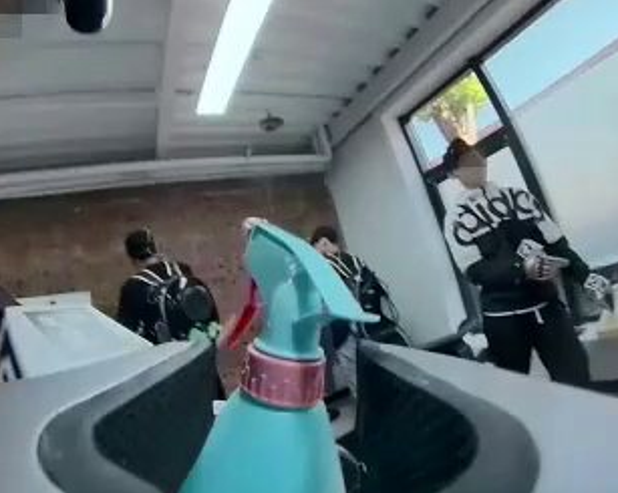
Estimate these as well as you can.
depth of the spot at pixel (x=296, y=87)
2.39 m
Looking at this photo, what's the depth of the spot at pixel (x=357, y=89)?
2.66 m
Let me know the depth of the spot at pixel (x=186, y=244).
2.71 m
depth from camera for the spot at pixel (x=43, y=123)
1.72 m
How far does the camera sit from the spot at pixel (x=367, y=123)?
2.87 m
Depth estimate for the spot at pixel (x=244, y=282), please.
2.90 m
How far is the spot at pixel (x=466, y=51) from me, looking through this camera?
1.91 m
